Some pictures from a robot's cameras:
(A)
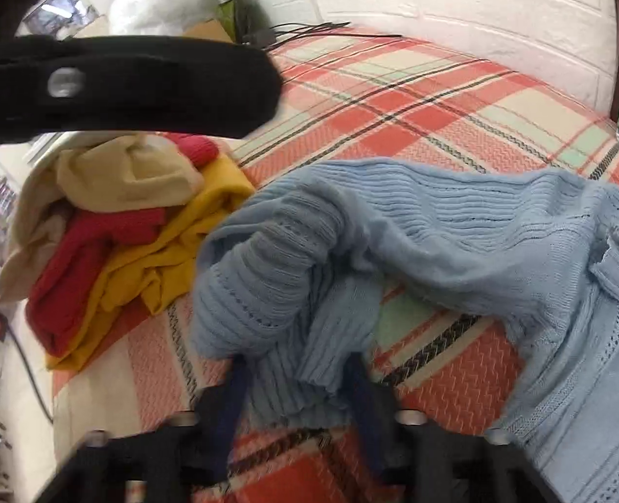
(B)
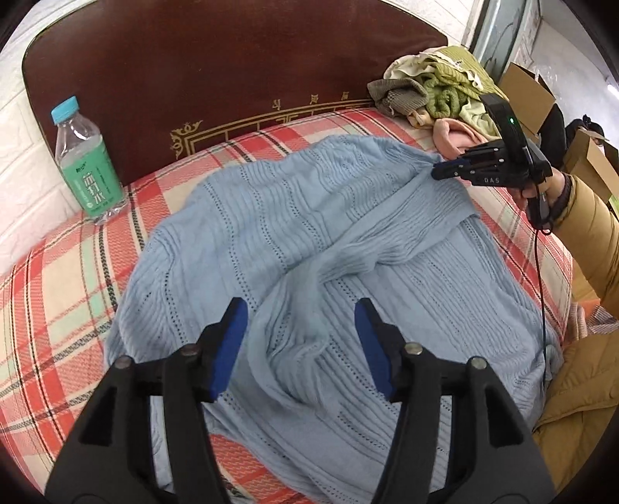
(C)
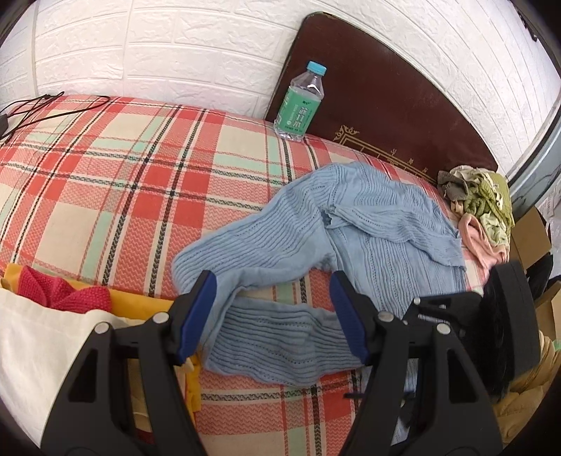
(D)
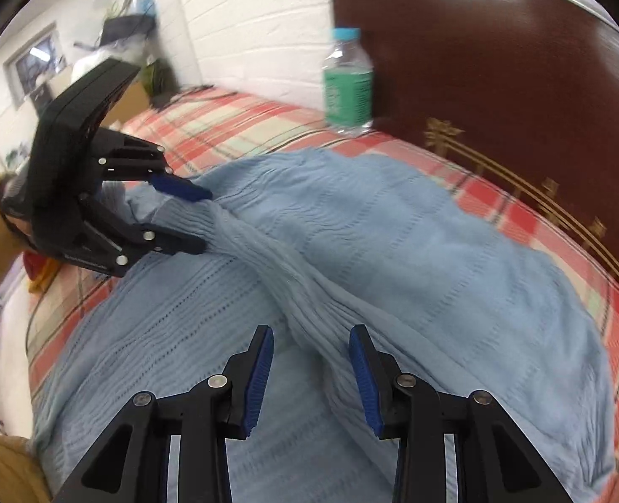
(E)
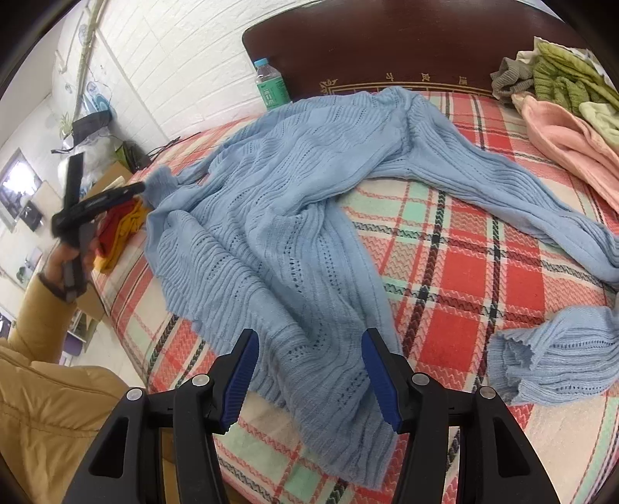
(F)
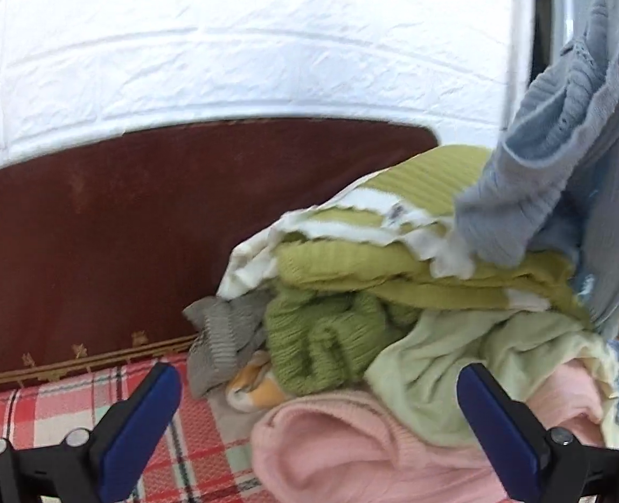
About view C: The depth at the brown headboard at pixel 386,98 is 34 cm.
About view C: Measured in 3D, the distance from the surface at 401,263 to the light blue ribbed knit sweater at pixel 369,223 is 8 cm.
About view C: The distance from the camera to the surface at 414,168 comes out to 49 cm.
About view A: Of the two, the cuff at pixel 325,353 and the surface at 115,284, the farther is the surface at 115,284.
